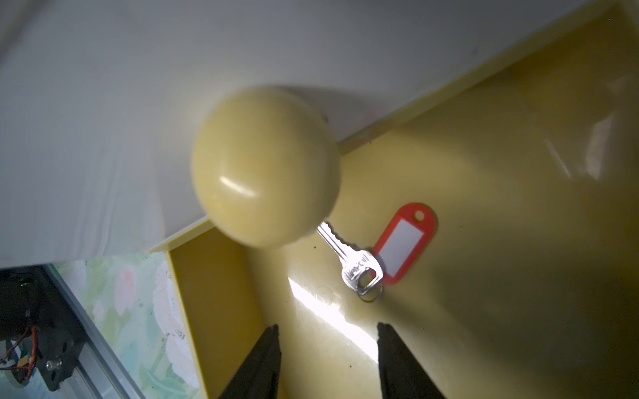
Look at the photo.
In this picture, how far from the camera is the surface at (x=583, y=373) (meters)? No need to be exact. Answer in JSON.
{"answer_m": 0.10}
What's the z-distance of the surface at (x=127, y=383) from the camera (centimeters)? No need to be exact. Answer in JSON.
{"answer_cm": 21}
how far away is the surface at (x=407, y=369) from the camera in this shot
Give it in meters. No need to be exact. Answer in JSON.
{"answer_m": 0.07}
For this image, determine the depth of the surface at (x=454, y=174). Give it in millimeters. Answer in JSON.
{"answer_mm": 125}
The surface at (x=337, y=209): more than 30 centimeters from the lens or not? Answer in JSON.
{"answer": false}
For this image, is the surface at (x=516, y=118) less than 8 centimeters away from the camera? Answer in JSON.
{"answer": false}
